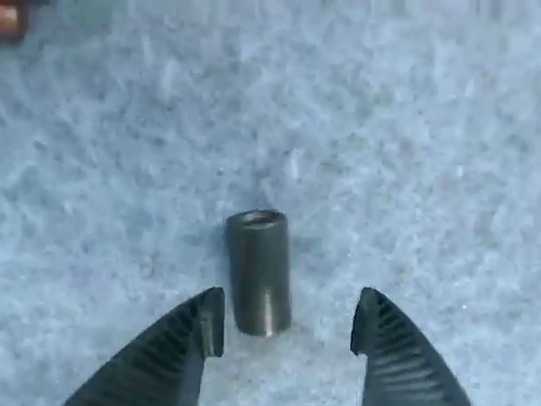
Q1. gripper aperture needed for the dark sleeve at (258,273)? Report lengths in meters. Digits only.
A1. 0.018

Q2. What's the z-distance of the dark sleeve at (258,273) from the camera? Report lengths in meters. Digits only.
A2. 0.126

